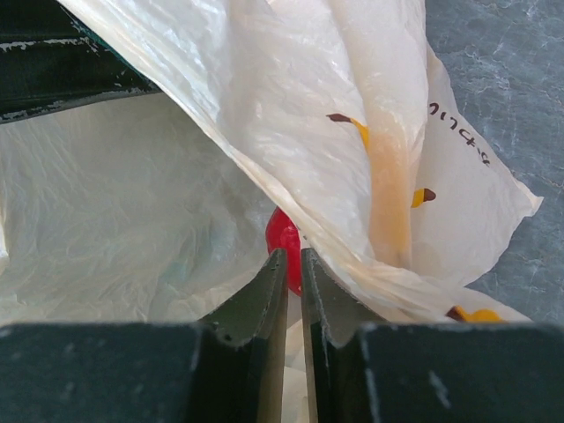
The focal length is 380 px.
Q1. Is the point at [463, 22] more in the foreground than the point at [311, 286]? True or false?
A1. False

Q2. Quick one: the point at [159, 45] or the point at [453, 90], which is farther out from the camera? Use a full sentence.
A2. Of the point at [453, 90] and the point at [159, 45], the more distant from the viewpoint is the point at [453, 90].

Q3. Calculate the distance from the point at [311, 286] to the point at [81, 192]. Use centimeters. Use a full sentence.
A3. distance from the point at [311, 286] to the point at [81, 192] is roughly 23.1 centimetres

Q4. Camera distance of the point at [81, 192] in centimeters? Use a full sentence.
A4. Looking through the camera, the point at [81, 192] is about 27.4 centimetres away.

